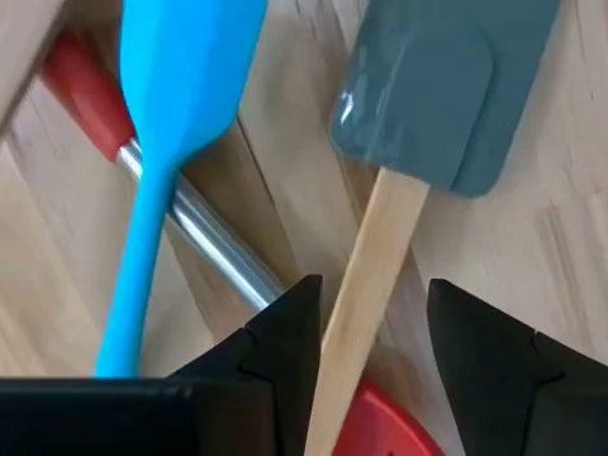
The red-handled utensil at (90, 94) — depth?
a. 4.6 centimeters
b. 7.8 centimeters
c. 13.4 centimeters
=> c
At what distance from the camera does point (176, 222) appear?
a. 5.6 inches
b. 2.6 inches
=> a
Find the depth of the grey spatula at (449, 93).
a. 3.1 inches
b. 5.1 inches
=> b
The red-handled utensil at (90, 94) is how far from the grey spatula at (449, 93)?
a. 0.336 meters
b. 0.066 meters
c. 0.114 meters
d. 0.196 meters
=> c
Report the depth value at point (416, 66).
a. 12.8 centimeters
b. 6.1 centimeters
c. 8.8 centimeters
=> a
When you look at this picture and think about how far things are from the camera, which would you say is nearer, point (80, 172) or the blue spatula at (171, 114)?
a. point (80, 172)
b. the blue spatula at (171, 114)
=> b
